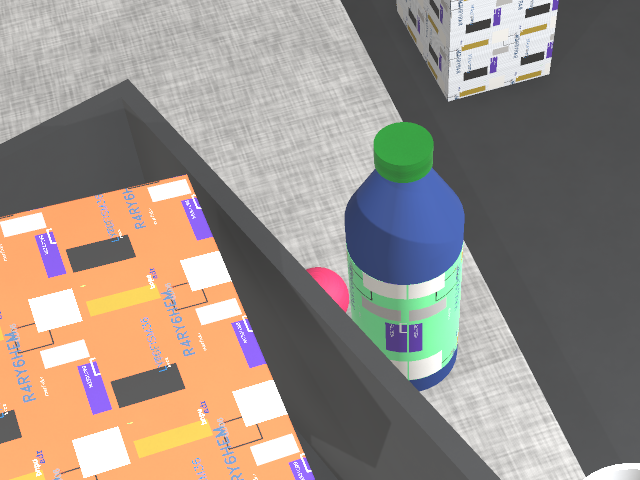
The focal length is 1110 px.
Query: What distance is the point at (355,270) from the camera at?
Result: 607 millimetres
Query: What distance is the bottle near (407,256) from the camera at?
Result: 576 millimetres
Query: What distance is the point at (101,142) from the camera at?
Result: 625 millimetres
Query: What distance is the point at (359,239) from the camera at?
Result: 585 millimetres
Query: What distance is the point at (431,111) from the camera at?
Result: 1980 millimetres
